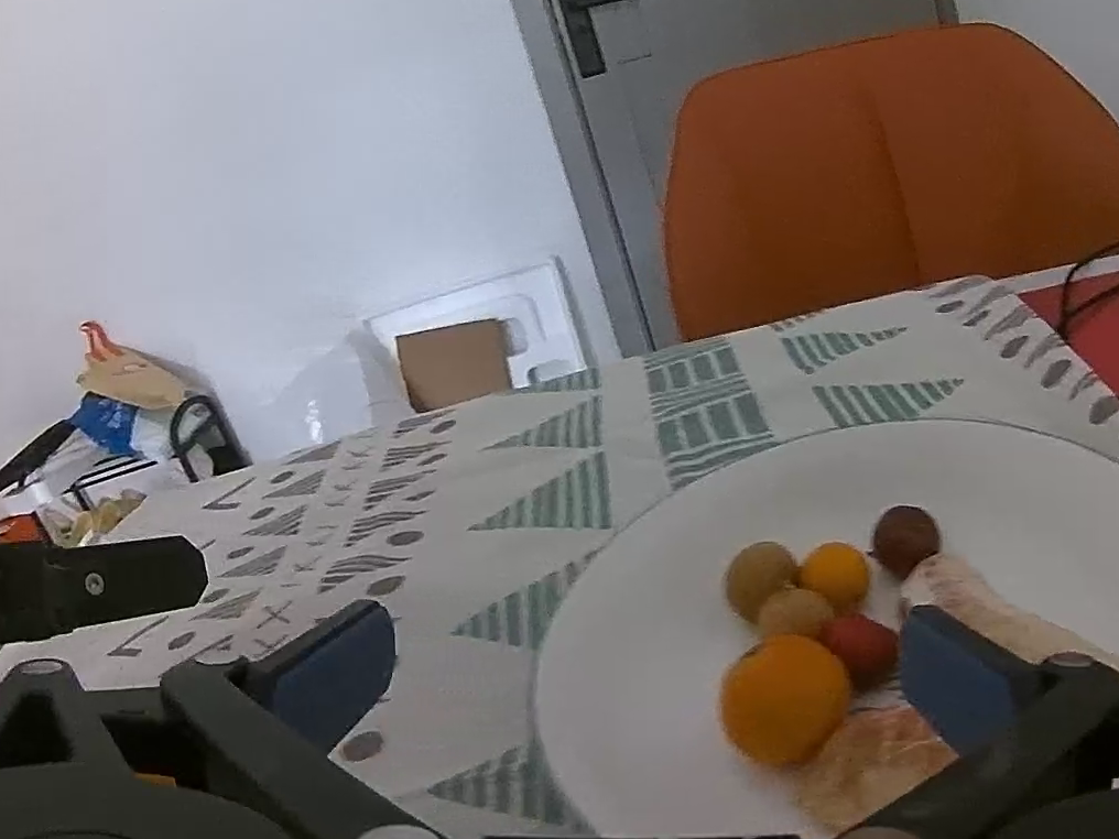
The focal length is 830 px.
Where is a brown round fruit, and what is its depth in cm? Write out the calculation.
Pixel: (908, 538)
Endpoints: (877, 560), (930, 517)
Size in pixels = √((930 - 877)² + (560 - 517)²) = 68 px
Actual size ≈ 2.4 cm
Distance = focal length × actual size / size in pixels = 830 × 2.4 / 68 = 29.3 cm
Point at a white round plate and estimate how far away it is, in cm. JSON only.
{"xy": [1067, 533], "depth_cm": 24.8}
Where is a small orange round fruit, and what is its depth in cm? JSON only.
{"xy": [785, 693], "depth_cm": 21.5}
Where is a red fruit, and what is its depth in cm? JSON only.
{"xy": [859, 642], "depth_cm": 23.1}
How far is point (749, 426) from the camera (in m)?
0.417
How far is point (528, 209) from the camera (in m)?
1.697
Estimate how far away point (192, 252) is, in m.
1.718
